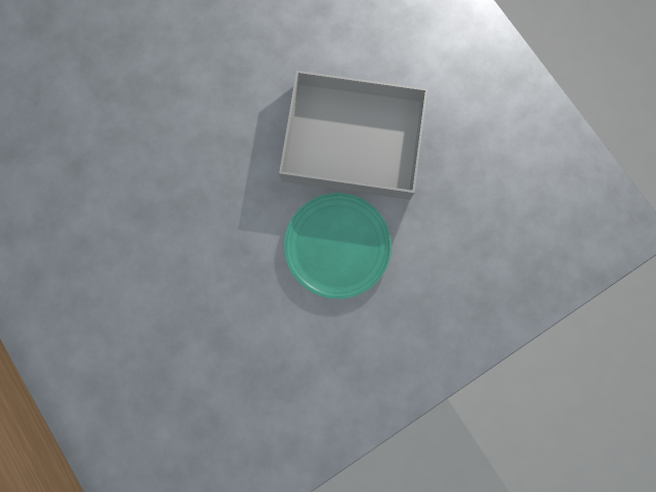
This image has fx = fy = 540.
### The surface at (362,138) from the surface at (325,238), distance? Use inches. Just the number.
7.2

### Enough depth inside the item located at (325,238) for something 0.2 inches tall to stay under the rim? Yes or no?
Yes

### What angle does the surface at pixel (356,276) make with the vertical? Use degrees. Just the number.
89

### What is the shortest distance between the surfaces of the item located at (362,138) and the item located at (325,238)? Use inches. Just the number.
0.3

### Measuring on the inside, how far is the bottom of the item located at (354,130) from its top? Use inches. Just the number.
1.7

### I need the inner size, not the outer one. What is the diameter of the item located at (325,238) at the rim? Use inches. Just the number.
6.6

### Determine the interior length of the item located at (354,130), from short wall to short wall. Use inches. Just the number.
8.3

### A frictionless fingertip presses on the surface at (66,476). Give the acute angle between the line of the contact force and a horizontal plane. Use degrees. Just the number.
0

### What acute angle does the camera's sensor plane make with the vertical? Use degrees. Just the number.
81

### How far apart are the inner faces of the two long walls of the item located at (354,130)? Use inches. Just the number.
6.7

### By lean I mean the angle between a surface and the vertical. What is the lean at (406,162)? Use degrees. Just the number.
89

